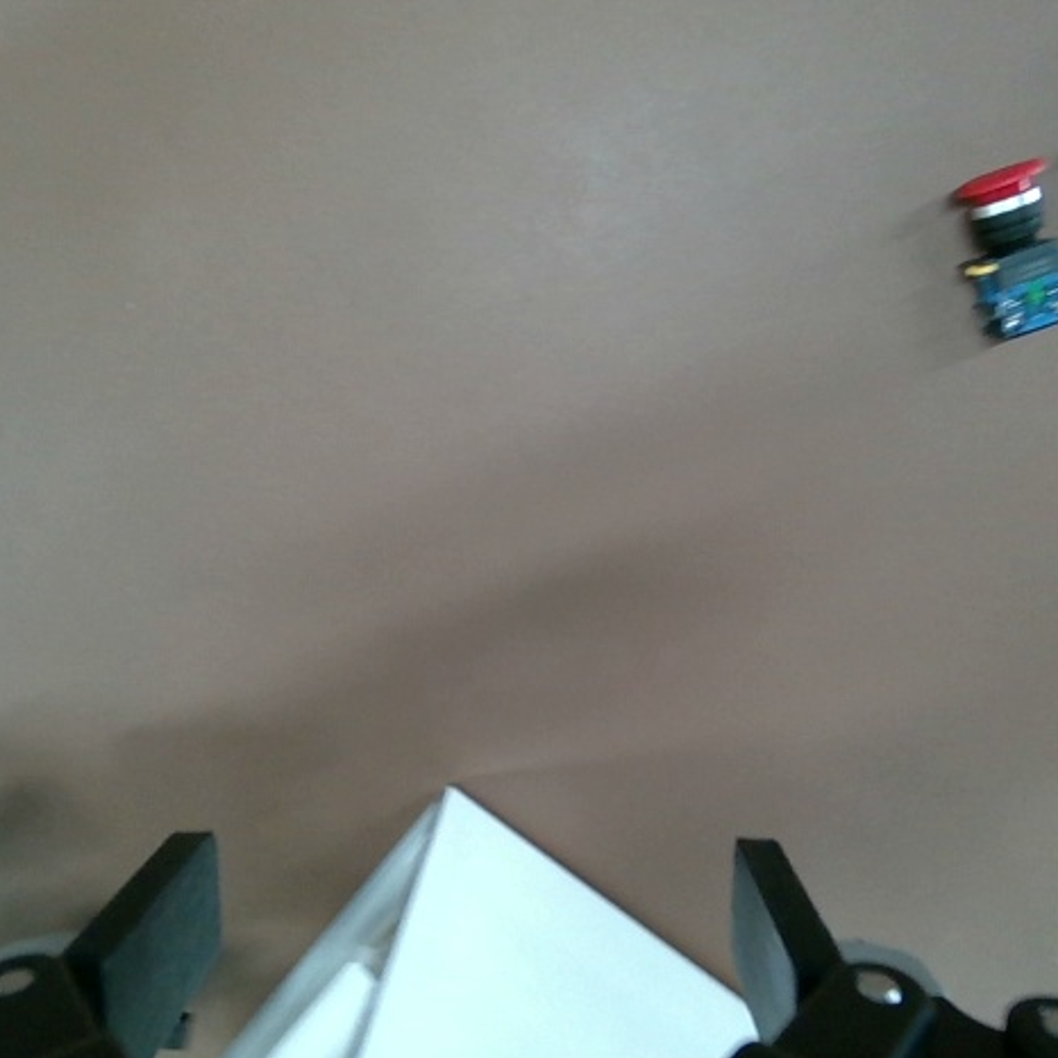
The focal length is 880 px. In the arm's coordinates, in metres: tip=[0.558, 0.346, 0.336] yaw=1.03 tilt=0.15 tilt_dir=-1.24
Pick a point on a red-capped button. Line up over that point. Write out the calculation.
Red-capped button: pixel (1013, 180)
Going straight down, the gripper lands at: (573, 509)
Gap right in the image ≈ 0.210 m
Gap up in the image ≈ 0.165 m
Image right, in the arm's axes = (cos(yaw), sin(yaw)) = (cos(1.03), sin(1.03)) = (0.515, 0.857)
Image up, in the arm's axes = (-sin(yaw), cos(yaw)) = (-0.857, 0.515)
Move = gap right × image right + gap up × image up = 0.210 × (0.515, 0.857) + 0.165 × (-0.857, 0.515) = (-0.033, 0.265) m
Goal = tip + move = (0.558, 0.346) + (-0.033, 0.265) = (0.525, 0.611) m
Distance to move = √((-0.033)² + 0.265²) = 0.267 m
Lined up to begin with (within 0.02 m)? 0.267 ≥ 0.02, so no
